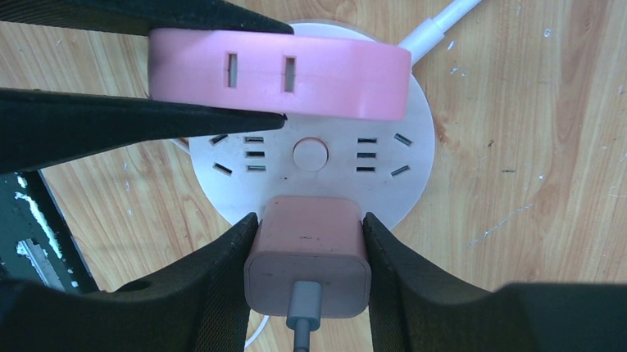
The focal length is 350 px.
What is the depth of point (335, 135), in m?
0.137
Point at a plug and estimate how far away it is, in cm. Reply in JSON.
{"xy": [308, 257], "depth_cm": 11.1}
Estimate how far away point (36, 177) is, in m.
0.187
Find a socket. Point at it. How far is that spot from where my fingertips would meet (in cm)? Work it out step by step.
Where the fingertips would meet: pixel (311, 219), depth ≈ 14.9 cm
Socket: pixel (407, 155), depth ≈ 14.0 cm
Ahead = object depth - fingertip depth = 14.0 - 14.9 = -0.9 cm
Right of the fingertips ≈ 3.9 cm
Down from the fingertips ≈ -2.6 cm
Total distance = sqrt(ahead^2 + right^2 + down^2) = sqrt((-0.9)^2 + 3.9^2 + (-2.6)^2) = 4.8 cm
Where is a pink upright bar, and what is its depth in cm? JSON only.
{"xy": [342, 77], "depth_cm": 7.5}
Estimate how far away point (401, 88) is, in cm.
8.0
